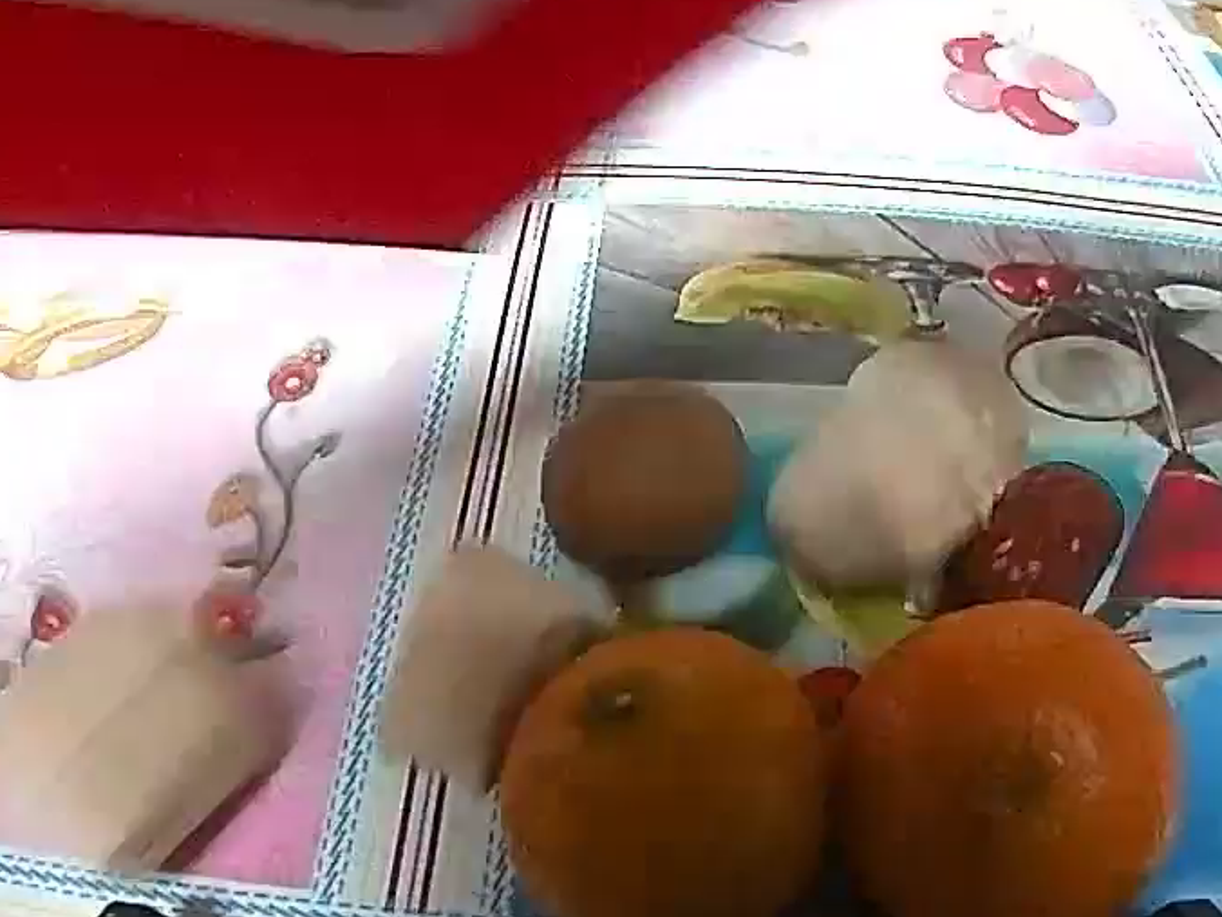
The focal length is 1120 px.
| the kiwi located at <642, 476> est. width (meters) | 0.03 |
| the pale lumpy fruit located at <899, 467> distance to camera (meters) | 0.15 |
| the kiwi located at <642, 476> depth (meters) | 0.13 |
